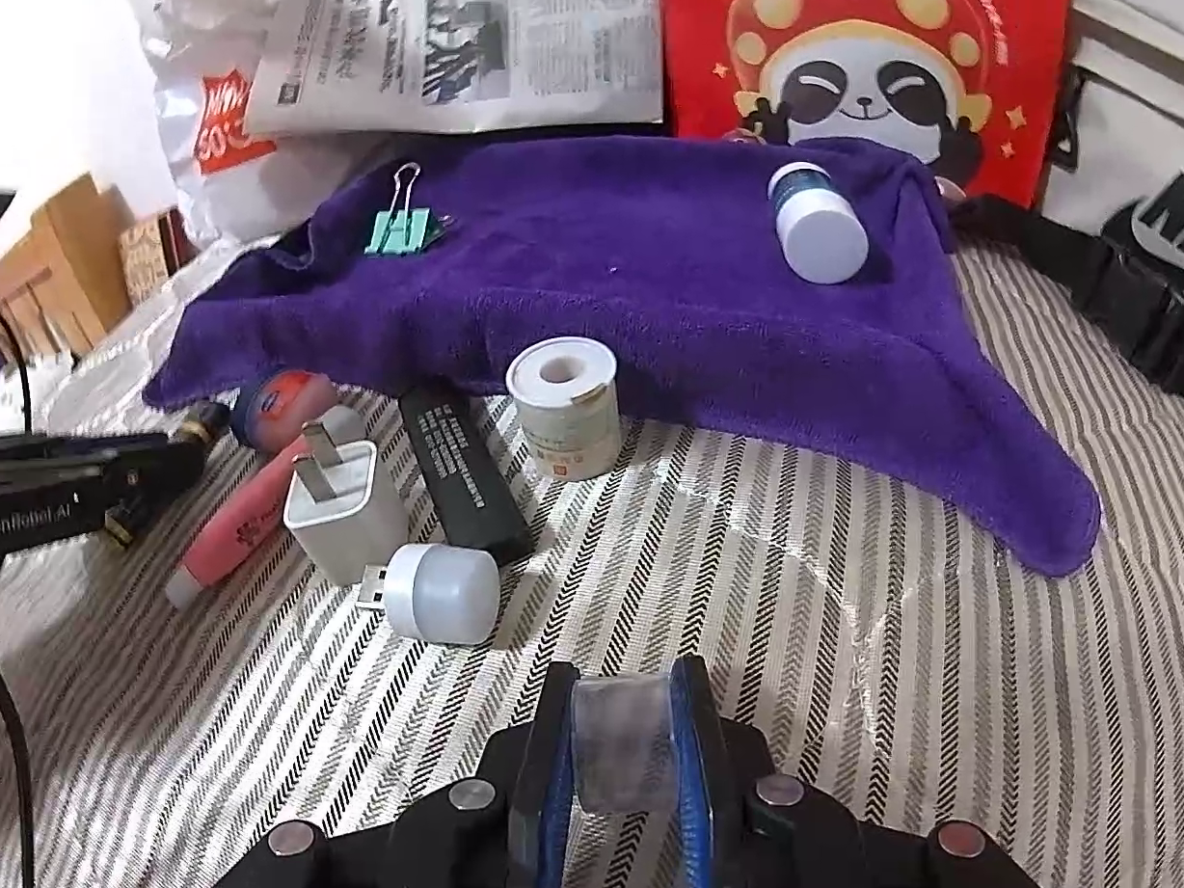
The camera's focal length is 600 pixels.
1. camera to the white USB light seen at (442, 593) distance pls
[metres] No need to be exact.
approx. 0.13 m
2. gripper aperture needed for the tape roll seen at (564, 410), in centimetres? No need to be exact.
approx. 3 cm
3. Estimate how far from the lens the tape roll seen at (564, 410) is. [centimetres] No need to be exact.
approx. 15 cm
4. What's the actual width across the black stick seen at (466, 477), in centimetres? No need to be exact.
approx. 2 cm
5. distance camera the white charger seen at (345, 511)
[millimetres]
approx. 135 mm
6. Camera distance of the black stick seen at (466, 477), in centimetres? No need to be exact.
approx. 16 cm
